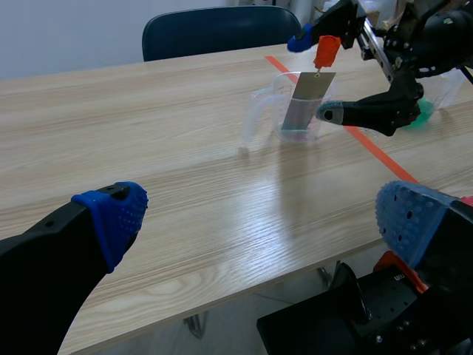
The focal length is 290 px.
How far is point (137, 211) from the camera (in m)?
0.105
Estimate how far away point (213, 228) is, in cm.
34.8
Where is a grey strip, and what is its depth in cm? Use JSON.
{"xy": [304, 100], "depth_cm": 39.6}
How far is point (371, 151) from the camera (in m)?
0.457
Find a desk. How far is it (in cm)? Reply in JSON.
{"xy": [185, 171], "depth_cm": 41.7}
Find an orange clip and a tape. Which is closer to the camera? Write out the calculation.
Orange clip: at (326, 50), depth ≈ 31.2 cm
Tape: at (369, 148), depth ≈ 46.3 cm
Comparison: 31.2 < 46.3
Answer: orange clip
